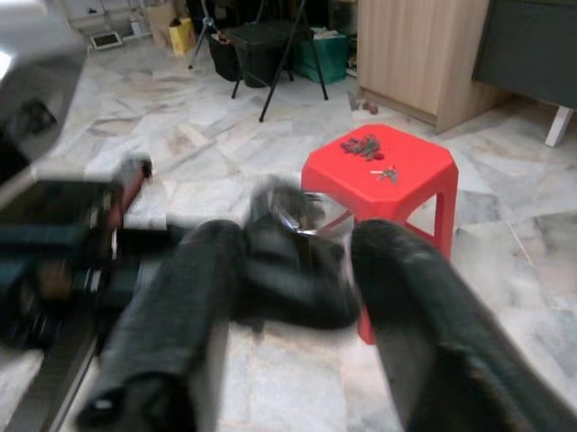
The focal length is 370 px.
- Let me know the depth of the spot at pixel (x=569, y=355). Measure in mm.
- 883 mm.
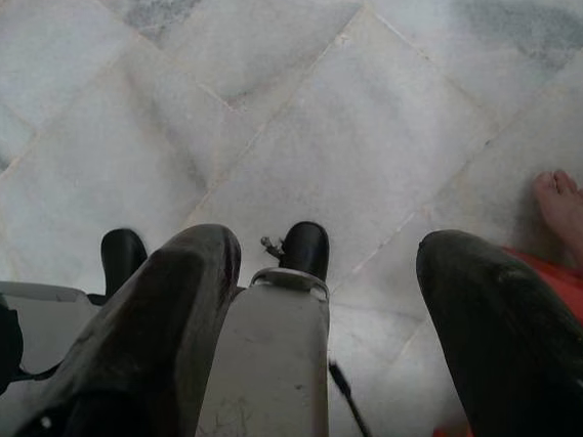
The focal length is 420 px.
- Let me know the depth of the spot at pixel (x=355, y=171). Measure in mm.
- 625 mm.
